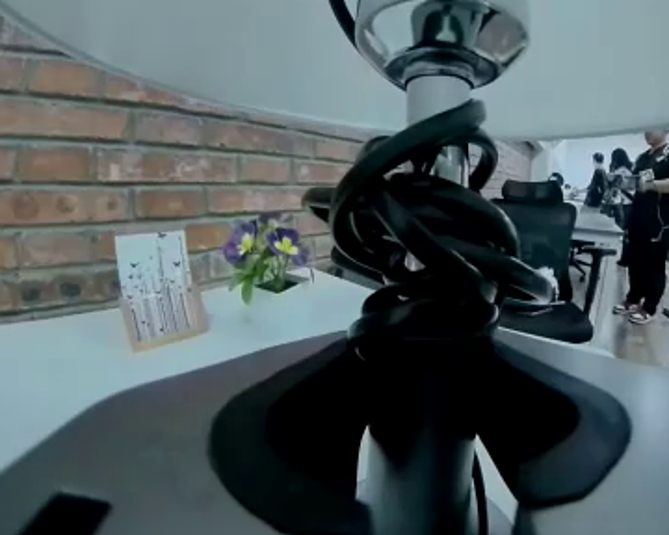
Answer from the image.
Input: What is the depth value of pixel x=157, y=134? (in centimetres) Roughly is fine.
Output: It's roughly 39 cm from the lens.
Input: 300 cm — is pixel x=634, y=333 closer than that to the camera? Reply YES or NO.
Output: YES
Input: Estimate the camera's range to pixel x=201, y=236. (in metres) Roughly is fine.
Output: It's roughly 0.49 m from the lens.
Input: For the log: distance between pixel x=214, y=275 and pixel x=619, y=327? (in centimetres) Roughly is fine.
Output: Around 231 cm.
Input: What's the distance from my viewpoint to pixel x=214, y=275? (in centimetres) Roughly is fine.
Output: About 53 cm.
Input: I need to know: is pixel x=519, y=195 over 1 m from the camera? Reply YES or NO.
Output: YES
